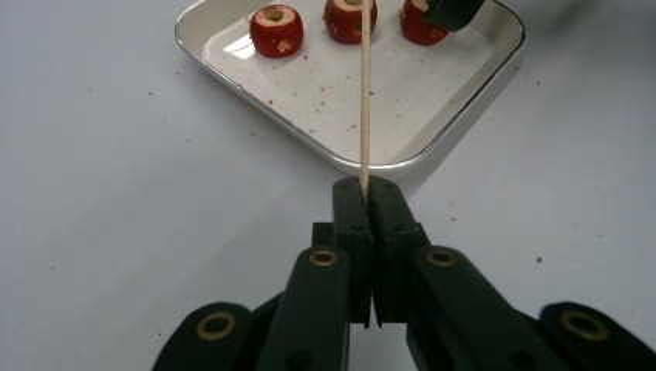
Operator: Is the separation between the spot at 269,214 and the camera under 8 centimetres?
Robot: No
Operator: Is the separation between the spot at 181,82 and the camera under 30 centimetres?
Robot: Yes
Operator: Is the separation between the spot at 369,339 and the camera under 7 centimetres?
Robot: No
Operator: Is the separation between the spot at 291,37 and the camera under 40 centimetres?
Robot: Yes
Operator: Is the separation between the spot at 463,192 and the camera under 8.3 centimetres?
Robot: No
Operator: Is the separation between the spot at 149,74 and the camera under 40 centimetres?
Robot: Yes
